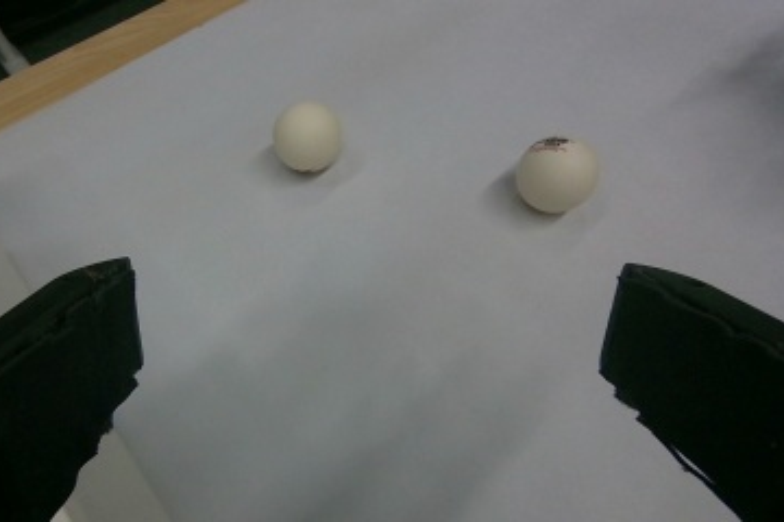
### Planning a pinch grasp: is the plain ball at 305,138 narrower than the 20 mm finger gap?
No.

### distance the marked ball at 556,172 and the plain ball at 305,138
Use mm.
130

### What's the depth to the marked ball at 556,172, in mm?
233

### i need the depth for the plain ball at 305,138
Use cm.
26.1

